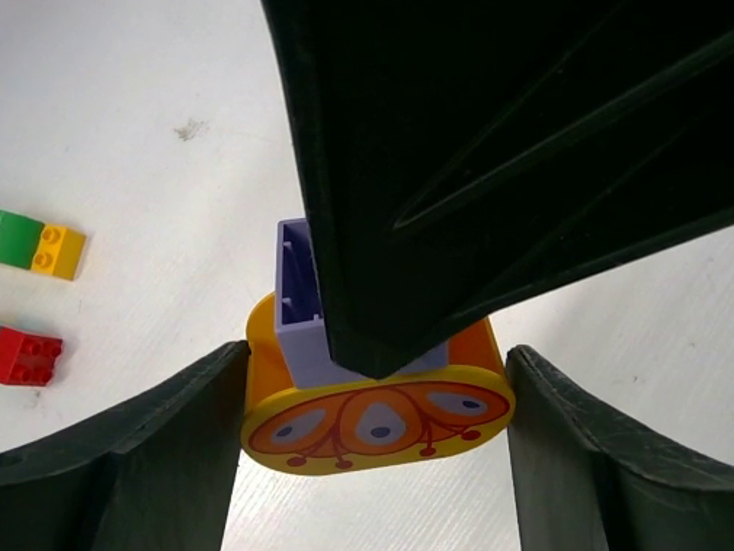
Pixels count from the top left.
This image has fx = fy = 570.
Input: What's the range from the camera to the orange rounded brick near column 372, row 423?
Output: 124 millimetres
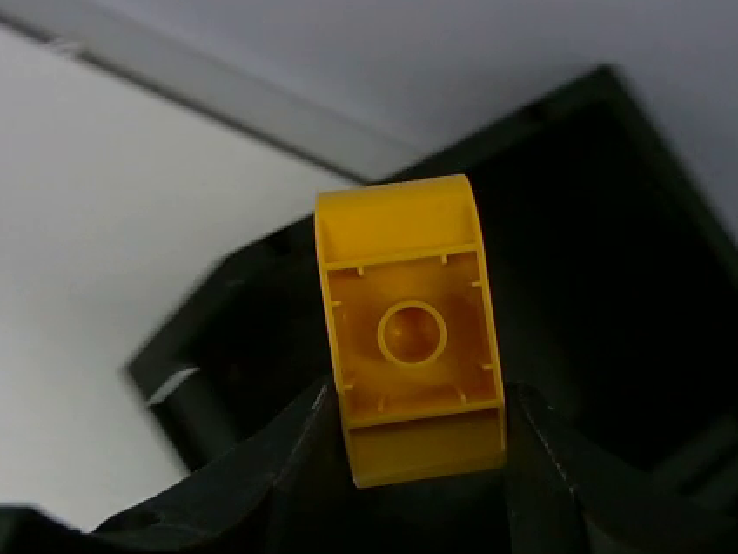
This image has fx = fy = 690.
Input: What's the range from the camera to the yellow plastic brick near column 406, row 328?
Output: 134 millimetres
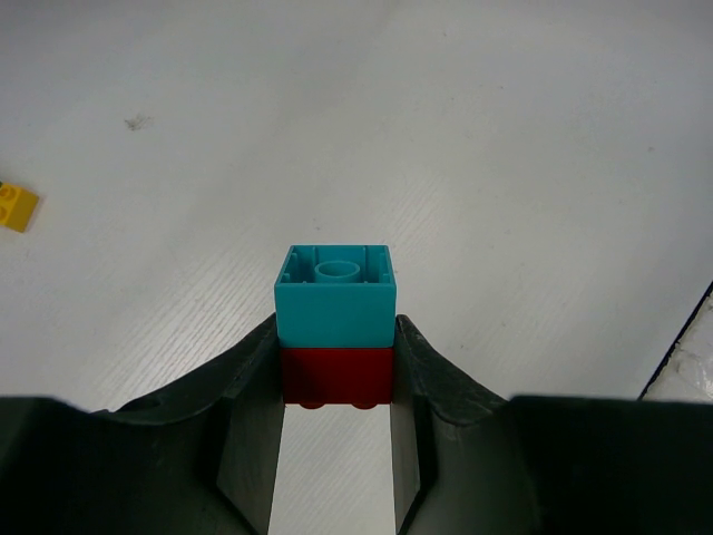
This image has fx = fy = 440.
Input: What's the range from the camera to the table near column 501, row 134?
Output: 353 millimetres
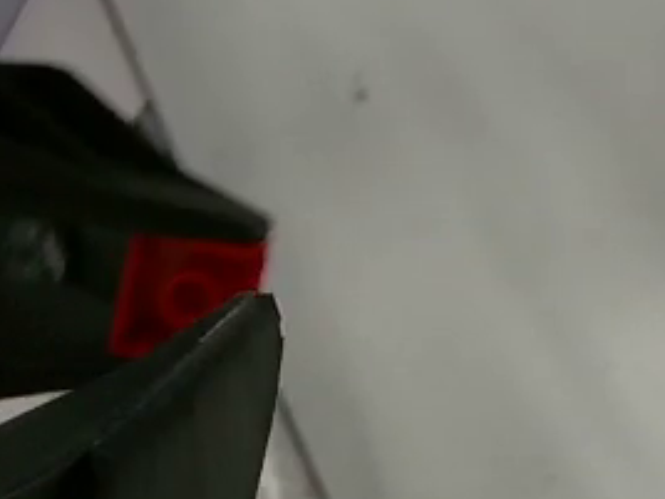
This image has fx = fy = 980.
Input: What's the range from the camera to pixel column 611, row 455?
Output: 379 millimetres
